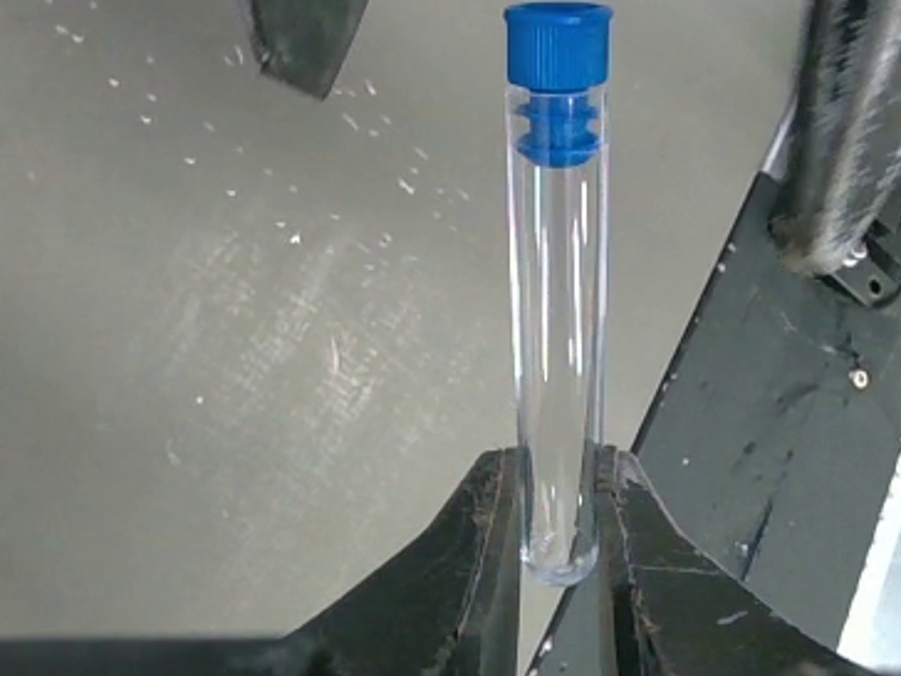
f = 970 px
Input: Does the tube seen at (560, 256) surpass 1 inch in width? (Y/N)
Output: N
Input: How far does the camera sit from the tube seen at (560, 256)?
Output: 12.5 centimeters
